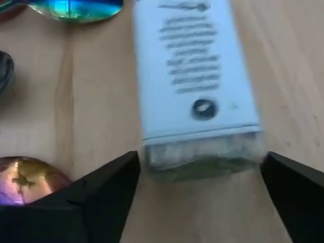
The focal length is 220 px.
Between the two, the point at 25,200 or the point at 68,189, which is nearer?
the point at 68,189

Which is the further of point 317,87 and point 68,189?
point 317,87

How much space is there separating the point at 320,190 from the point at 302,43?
0.305 feet

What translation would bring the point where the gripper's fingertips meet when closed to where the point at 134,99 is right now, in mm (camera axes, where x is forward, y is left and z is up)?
(1, 32, 30)

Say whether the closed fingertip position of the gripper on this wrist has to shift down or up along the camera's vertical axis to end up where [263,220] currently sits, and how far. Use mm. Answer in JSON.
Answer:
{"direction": "down", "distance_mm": 25}

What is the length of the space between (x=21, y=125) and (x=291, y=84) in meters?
0.138

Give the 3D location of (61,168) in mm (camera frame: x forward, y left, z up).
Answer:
(99, 44, -21)

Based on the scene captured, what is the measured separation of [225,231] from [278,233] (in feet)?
0.076

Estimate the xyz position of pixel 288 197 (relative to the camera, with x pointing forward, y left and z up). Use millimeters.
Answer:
(81, -49, -30)

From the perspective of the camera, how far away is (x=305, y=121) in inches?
4.15

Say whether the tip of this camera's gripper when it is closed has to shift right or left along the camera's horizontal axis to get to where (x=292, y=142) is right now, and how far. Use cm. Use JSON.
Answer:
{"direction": "right", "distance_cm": 4.6}

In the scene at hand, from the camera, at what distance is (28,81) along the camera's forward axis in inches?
4.47

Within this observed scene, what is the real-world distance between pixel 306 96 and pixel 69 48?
0.127 m

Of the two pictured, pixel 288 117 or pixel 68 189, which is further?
pixel 288 117

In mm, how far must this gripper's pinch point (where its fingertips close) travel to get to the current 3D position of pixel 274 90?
54

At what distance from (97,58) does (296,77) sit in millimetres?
107

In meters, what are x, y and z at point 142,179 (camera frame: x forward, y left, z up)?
(0.098, 0.009, -0.026)

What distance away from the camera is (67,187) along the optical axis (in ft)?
0.231

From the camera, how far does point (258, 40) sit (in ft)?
0.397

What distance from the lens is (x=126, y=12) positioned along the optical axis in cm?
12.7

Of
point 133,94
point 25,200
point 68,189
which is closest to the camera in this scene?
point 68,189

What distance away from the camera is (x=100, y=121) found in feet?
0.337

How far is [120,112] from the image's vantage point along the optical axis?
10.4 centimetres

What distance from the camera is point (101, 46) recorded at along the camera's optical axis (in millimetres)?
117

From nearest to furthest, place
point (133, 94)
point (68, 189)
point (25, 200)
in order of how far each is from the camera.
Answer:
point (68, 189)
point (25, 200)
point (133, 94)

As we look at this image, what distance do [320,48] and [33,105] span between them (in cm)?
15.8

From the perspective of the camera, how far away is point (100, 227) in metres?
0.070
